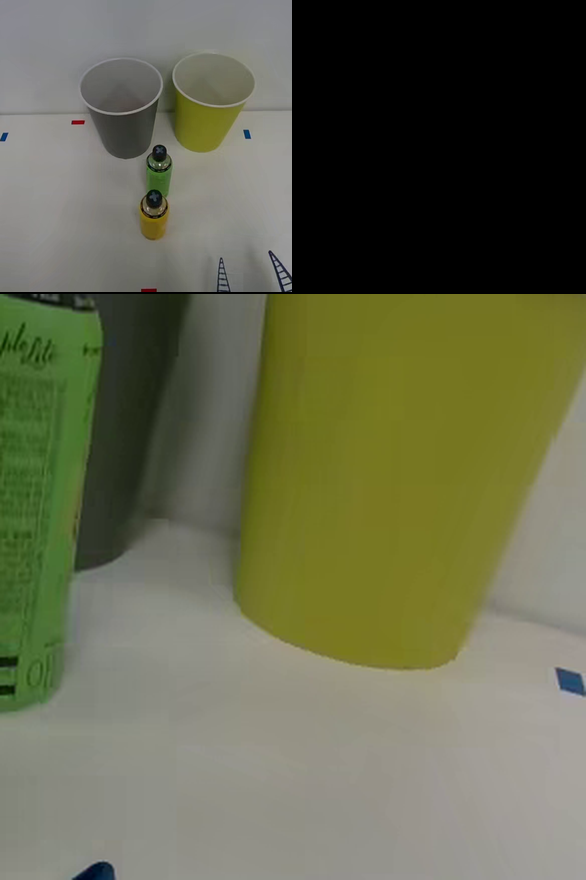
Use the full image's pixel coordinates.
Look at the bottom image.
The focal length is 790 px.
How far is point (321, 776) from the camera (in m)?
0.35
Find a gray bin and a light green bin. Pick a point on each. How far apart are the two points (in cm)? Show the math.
Gray bin: at (133, 347), depth ≈ 42.9 cm
Light green bin: at (404, 447), depth ≈ 40.7 cm
Offset across the image ≈ 16.0 cm
Depth offset = 42.9 − 40.7 = 2.2 cm
Straight-line distance = √(offset across the image² + depth offset²) = √(16.0² + 2.2²) = 16.2 cm
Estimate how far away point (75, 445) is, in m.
0.29
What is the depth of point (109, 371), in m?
0.42
